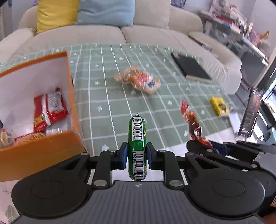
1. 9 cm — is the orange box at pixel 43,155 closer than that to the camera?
Nope.
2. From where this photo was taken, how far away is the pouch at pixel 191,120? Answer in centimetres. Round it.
Around 19 cm.
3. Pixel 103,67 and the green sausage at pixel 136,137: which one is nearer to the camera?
The green sausage at pixel 136,137.
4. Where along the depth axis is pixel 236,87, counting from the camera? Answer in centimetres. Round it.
Around 93 cm.
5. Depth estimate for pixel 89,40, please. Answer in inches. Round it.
Around 21 in.
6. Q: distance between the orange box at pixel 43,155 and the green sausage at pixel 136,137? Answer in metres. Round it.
Around 0.12 m.
